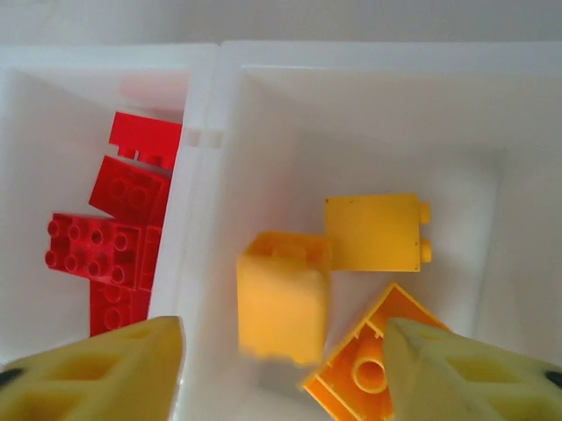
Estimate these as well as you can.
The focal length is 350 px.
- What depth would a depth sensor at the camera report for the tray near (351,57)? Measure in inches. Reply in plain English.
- Close to 4.3 in.
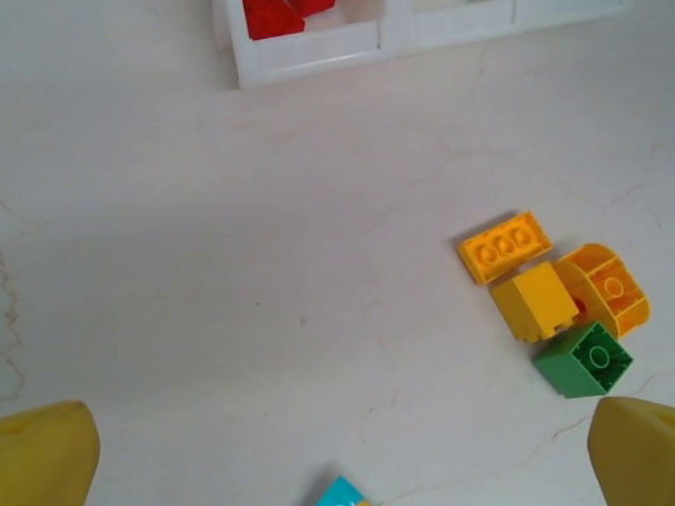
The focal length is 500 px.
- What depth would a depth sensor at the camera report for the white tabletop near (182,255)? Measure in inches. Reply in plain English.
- Close to 12.0 in.
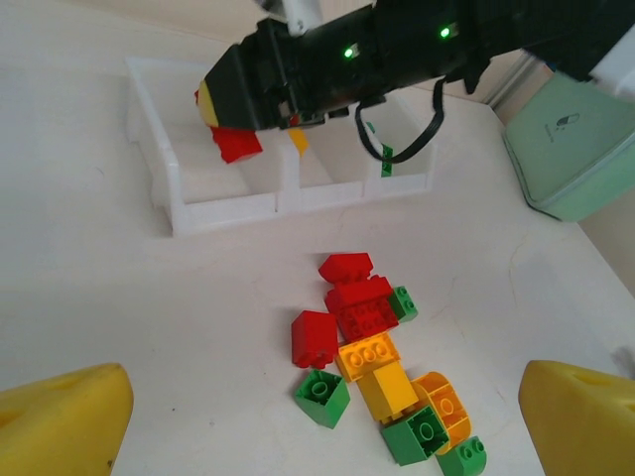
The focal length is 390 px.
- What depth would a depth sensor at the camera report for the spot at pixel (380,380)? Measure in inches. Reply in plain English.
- Close to 13.2 in.
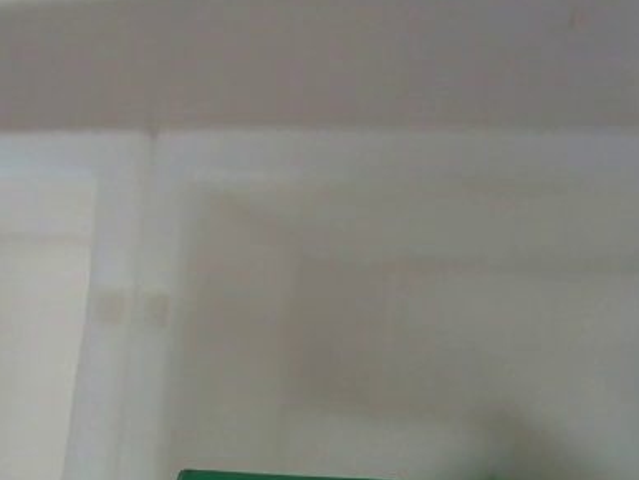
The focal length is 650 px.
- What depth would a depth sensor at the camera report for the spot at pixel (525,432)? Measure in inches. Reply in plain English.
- Close to 6.8 in.
